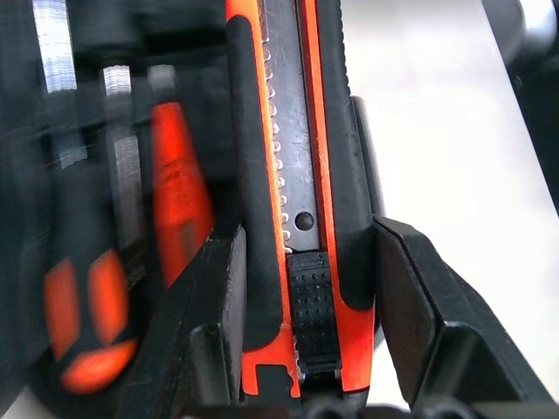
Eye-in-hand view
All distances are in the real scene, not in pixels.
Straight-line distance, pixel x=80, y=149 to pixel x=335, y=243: 106mm.
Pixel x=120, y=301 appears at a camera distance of 122mm.
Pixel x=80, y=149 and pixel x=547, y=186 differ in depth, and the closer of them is pixel x=80, y=149.
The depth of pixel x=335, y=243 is 93mm.
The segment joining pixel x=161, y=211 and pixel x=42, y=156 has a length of 50mm.
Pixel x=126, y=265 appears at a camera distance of 127mm.
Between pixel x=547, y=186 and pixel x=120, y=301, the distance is 192mm.
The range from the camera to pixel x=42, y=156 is 130mm.
